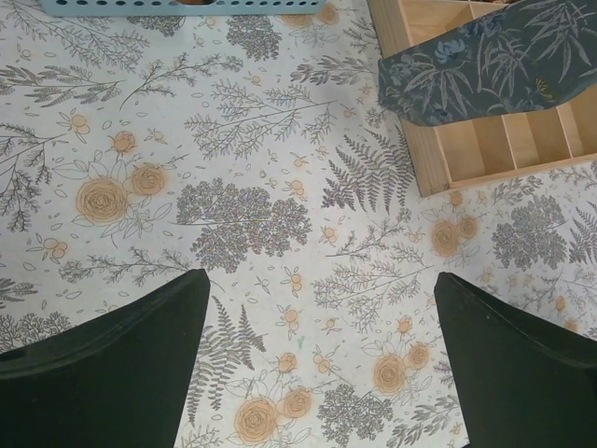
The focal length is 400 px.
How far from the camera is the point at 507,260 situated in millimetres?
506

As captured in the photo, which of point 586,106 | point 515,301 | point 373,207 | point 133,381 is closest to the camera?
point 133,381

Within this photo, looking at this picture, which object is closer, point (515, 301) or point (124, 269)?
point (124, 269)

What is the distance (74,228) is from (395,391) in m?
0.346

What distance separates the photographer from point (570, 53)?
223 millimetres

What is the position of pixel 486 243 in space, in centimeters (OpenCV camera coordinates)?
(24.2, 2.5, 49.8)

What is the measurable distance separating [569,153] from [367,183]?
296 millimetres

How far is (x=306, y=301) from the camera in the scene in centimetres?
40.3

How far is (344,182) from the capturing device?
440 millimetres

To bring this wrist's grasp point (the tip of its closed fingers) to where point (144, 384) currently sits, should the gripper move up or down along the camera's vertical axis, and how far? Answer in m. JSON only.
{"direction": "down", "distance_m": 0.019}

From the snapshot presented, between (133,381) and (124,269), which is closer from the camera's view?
(133,381)

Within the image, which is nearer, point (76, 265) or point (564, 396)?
point (564, 396)

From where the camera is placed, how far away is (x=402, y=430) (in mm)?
416

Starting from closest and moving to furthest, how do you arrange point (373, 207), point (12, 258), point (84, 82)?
point (12, 258) → point (84, 82) → point (373, 207)

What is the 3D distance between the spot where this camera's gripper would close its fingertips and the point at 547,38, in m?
0.210

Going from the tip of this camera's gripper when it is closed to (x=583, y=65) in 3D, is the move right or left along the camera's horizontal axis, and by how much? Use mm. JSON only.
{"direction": "right", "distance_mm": 156}

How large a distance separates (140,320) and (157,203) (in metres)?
0.289

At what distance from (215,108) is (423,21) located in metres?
0.298

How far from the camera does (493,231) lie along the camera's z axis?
1.656 ft

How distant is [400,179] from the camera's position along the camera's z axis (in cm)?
46.6

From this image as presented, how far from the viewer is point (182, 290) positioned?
0.124 metres

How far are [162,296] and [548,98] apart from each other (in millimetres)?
254

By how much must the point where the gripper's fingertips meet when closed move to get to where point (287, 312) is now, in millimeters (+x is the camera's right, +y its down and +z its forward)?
(-19, 66, 246)

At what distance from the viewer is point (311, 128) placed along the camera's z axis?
436 millimetres

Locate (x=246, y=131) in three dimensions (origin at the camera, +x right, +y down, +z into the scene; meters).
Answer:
(-0.051, -0.093, 0.410)

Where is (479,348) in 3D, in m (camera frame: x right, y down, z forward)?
(0.049, 0.034, 0.104)

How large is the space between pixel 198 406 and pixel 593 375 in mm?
351
